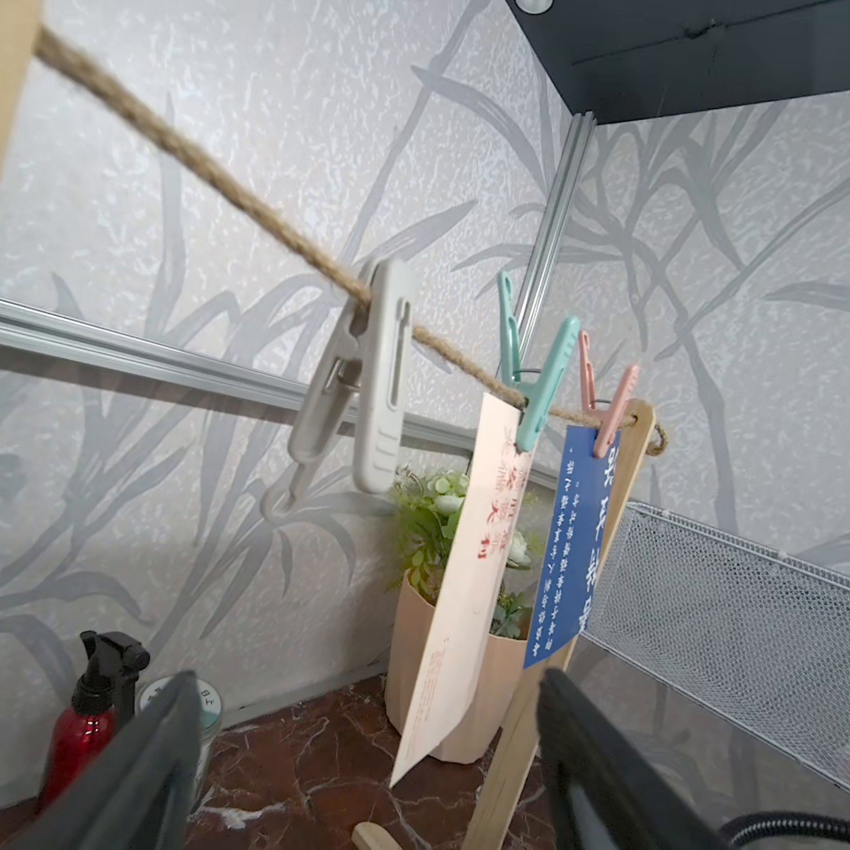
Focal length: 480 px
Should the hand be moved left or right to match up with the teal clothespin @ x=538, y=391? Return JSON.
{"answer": "right"}
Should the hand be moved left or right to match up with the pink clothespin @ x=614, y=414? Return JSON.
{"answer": "right"}
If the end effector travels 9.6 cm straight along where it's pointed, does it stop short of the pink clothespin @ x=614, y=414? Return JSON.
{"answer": true}
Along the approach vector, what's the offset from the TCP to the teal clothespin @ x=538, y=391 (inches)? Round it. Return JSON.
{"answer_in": 5}
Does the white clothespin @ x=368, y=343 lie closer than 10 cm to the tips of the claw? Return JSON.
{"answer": true}
